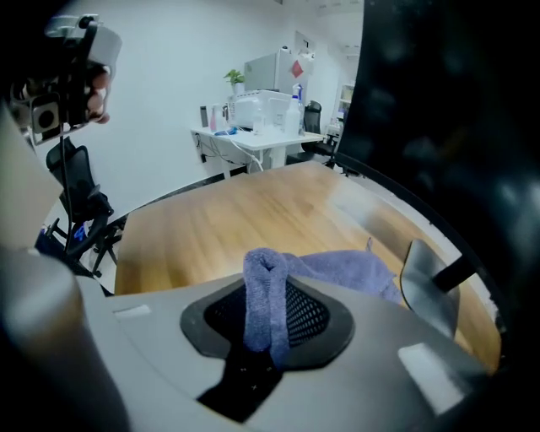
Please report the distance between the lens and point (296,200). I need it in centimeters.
27.0 cm.
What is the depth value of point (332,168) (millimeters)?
1335 mm.
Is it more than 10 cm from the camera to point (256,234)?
Yes.
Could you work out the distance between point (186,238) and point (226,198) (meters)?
0.117 m.
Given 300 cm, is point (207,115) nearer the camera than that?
Yes.
